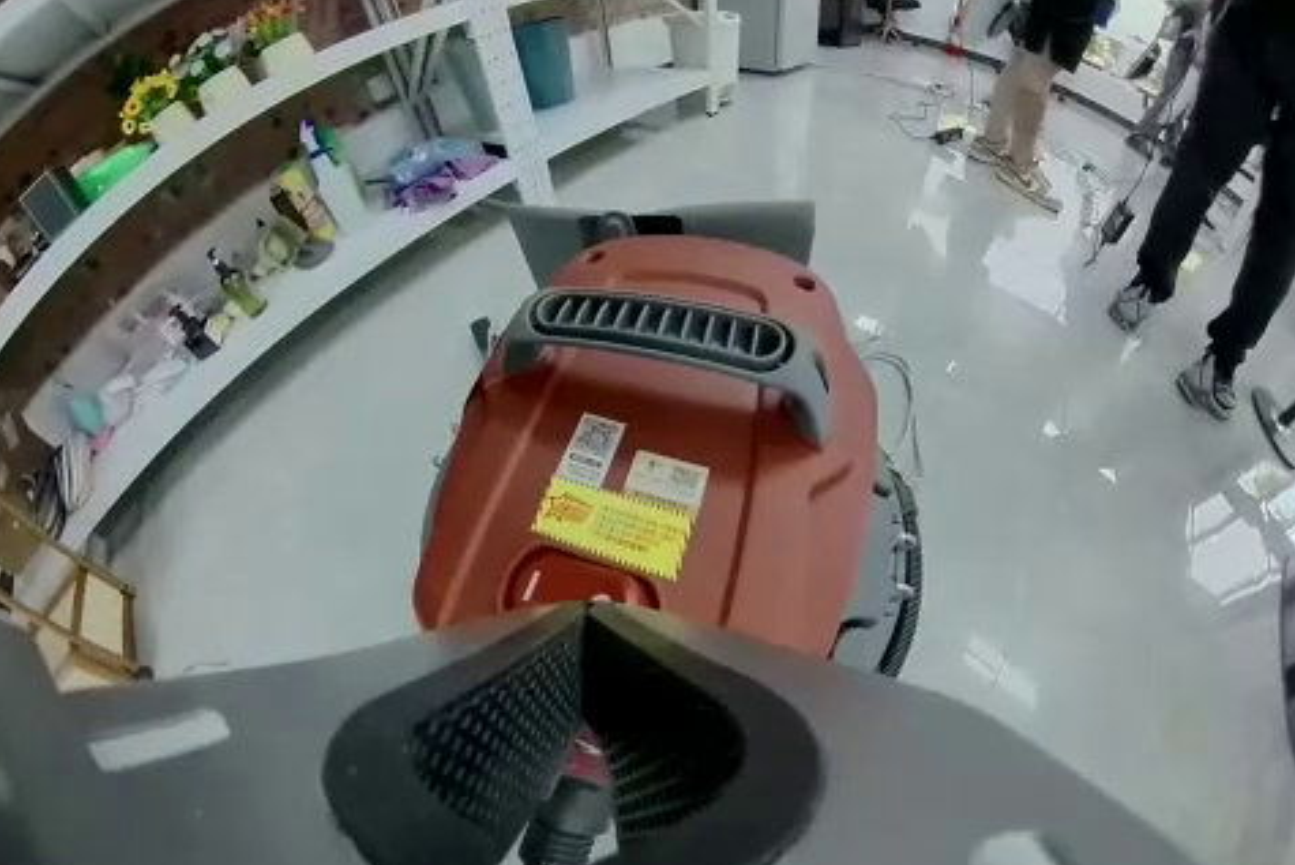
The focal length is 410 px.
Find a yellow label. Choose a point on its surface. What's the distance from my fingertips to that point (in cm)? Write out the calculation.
Where the fingertips would meet: pixel (572, 613), depth: about 10.7 cm
Yellow label: pixel (642, 536), depth: about 14.6 cm
Forward = object depth - fingertip depth = 14.6 - 10.7 = 3.9 cm
Right of the fingertips: about 2.3 cm
Down from the fingertips: about -1.1 cm
Straight-line distance = sqrt(forward^2 + right^2 + down^2) = sqrt(3.9^2 + 2.3^2 + (-1.1)^2) = 4.7 cm
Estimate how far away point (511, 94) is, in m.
0.835
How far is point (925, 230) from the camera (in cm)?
83.7
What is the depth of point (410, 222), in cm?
87.6
